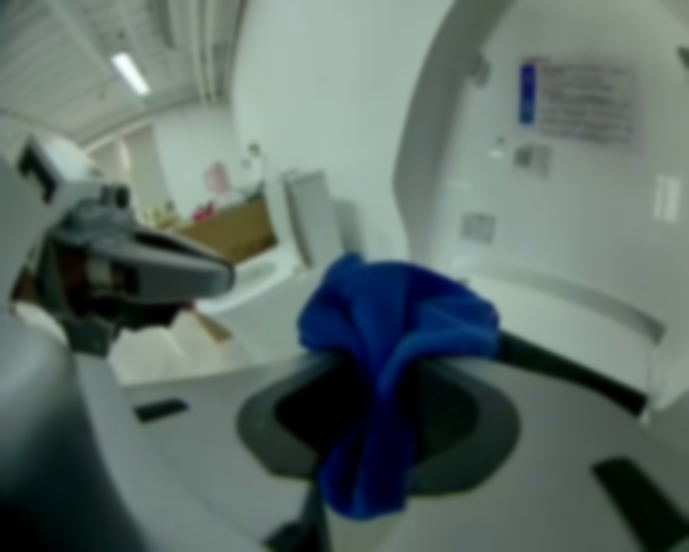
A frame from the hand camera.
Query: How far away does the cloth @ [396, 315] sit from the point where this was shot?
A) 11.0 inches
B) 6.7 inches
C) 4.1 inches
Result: C) 4.1 inches
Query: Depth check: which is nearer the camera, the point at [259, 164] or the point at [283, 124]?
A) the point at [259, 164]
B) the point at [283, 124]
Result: B) the point at [283, 124]
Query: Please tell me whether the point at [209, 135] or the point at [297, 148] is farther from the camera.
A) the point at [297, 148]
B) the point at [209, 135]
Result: B) the point at [209, 135]
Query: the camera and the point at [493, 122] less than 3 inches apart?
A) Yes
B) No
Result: B) No
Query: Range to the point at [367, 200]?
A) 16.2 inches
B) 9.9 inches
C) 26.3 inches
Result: C) 26.3 inches
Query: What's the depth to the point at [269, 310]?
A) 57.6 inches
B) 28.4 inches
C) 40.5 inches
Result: B) 28.4 inches
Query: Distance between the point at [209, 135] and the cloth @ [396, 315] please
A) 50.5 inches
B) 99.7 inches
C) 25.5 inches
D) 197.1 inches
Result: D) 197.1 inches
